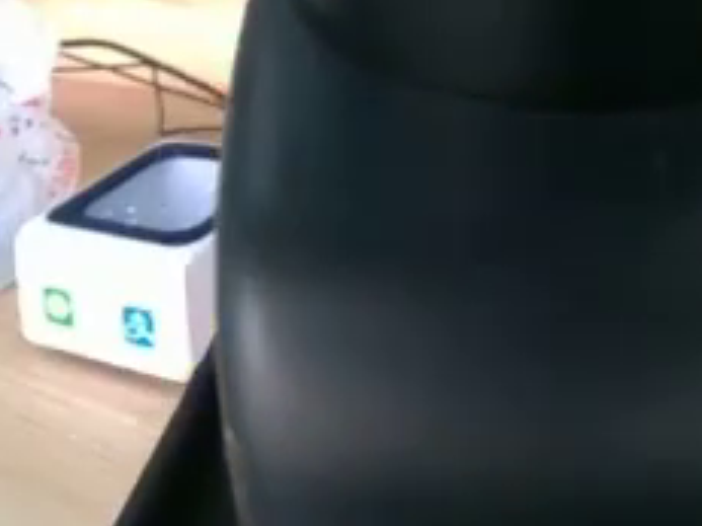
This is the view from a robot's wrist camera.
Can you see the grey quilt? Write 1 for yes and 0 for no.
0
